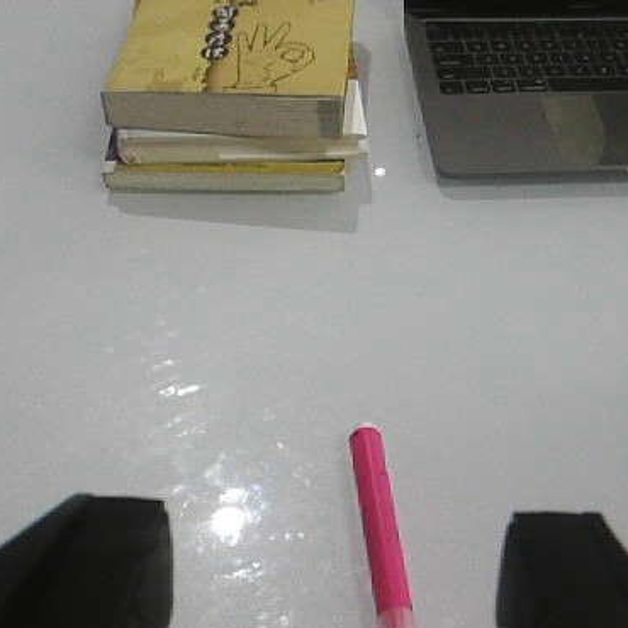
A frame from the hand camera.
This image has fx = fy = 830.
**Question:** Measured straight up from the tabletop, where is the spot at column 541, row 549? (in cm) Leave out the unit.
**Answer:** 25.1

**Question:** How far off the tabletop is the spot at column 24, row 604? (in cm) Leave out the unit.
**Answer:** 25.8

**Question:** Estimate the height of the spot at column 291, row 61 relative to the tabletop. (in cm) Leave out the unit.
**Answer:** 6.7

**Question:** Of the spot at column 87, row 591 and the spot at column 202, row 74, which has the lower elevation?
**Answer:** spot at column 202, row 74

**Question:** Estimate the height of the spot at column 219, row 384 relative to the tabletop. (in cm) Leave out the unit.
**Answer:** 0.0

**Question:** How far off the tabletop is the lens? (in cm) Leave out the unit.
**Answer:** 34.1

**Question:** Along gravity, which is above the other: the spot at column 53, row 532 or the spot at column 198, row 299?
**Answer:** spot at column 53, row 532

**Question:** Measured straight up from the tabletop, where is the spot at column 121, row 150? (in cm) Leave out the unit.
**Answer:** 2.5

